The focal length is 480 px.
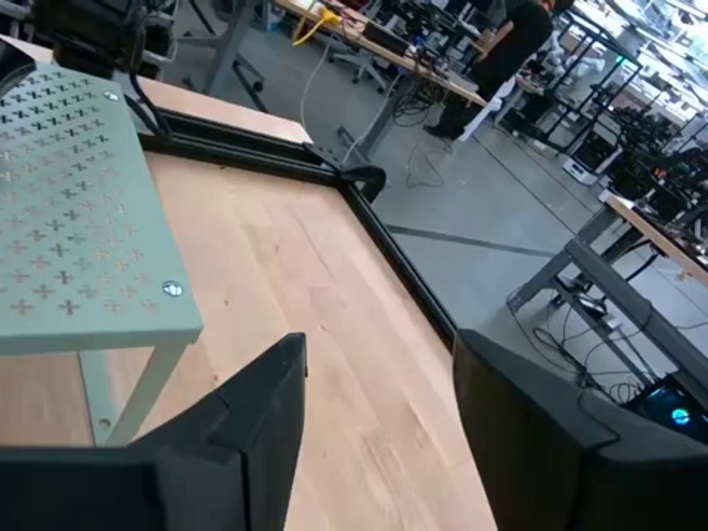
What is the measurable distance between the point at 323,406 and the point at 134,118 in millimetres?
376

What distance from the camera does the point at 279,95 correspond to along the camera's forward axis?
10.286ft

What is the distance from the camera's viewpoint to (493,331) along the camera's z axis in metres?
2.48

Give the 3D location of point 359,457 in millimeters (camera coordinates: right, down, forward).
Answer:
(4, 156, 382)

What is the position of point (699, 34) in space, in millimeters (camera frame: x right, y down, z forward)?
(3010, -2015, 4273)

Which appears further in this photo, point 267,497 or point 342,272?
point 342,272

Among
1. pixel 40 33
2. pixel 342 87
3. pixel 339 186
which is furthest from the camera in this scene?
pixel 342 87

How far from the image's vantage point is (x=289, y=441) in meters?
0.08

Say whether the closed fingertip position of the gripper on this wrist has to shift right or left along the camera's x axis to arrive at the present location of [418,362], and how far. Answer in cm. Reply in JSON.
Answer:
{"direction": "right", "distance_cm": 6.4}

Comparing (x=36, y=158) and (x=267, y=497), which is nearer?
(x=267, y=497)

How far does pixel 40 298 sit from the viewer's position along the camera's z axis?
0.18m

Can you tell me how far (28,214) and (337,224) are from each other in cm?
46.0

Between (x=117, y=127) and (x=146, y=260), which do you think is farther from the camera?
(x=117, y=127)

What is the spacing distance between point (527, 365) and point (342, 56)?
5089 mm

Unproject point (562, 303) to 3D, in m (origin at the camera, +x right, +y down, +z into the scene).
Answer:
(1.284, 0.233, 2.993)

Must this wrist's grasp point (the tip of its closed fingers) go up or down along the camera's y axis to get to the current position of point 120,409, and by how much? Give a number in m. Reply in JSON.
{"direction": "down", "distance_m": 0.075}

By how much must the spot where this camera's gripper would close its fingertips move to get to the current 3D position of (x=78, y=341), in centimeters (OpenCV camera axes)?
(-11.3, 1.1, 7.0)

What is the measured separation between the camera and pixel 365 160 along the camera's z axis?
3.09 m

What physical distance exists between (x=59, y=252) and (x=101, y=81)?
6.77 inches

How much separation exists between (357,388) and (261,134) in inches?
15.84

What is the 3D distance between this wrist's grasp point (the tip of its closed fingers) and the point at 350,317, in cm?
40.3

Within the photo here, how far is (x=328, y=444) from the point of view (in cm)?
37.6

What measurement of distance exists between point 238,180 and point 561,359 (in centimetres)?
247.5

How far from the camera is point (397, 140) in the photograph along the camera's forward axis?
3882mm

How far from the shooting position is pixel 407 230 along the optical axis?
9.168 feet

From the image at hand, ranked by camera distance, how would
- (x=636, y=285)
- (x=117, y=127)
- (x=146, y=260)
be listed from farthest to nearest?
(x=636, y=285) → (x=117, y=127) → (x=146, y=260)

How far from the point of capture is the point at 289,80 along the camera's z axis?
136.07 inches
